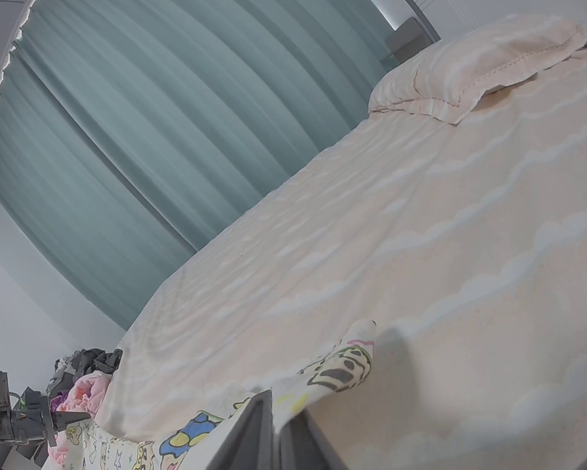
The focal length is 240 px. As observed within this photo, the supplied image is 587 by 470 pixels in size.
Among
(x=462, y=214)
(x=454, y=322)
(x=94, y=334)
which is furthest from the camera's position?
(x=94, y=334)

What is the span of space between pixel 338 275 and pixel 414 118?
441mm

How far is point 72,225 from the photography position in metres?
1.487

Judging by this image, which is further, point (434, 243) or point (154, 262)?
point (154, 262)

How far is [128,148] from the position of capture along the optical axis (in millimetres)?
1269

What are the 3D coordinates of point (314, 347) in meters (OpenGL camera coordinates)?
(0.018, -0.087, -0.171)

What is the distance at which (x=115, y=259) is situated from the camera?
162.6 centimetres

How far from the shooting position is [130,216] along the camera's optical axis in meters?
1.463

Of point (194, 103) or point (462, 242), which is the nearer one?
point (462, 242)

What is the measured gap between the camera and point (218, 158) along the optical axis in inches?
51.48

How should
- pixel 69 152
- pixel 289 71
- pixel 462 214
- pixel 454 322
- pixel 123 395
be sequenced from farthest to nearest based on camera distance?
pixel 69 152, pixel 289 71, pixel 123 395, pixel 462 214, pixel 454 322

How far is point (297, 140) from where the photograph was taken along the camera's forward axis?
1255 mm

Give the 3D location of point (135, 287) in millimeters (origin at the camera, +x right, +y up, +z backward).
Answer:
(-1387, -425, -1745)

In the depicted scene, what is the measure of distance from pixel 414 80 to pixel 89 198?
2.031m

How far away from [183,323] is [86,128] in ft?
5.453

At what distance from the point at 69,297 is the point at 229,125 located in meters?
2.279

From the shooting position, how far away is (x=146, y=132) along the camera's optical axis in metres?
1.234

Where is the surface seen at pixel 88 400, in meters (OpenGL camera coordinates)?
(-0.568, -0.443, -0.400)

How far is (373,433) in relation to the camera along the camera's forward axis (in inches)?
3.73

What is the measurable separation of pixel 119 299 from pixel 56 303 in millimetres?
713

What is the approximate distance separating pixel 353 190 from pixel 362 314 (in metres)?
0.257

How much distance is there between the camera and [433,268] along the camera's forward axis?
158 mm

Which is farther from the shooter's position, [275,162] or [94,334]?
[94,334]
